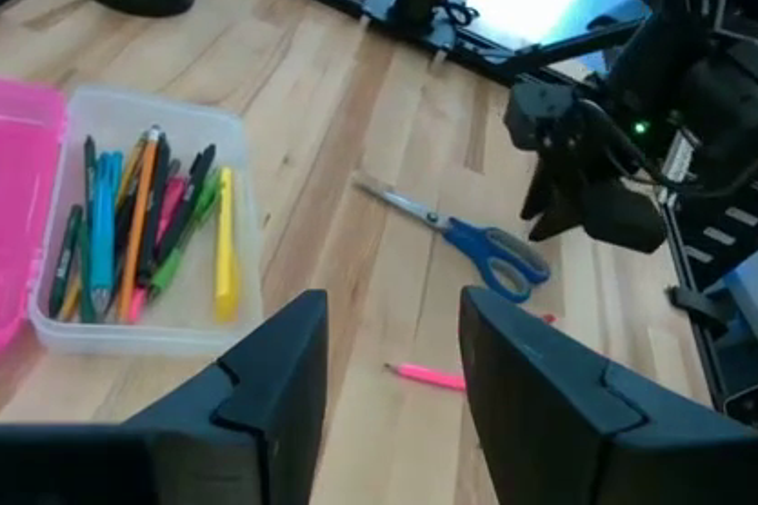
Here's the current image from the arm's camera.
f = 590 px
Prompt: Where is the scissors left-right relative to the gripper fingers, and how far? (in metres) Roughly is fine. Leave out the unit. Use signs: + is right.
Response: +0.14

Prompt: Would the scissors remain out ahead of the end effector after it moves 0.82 meters forward?
Response: No

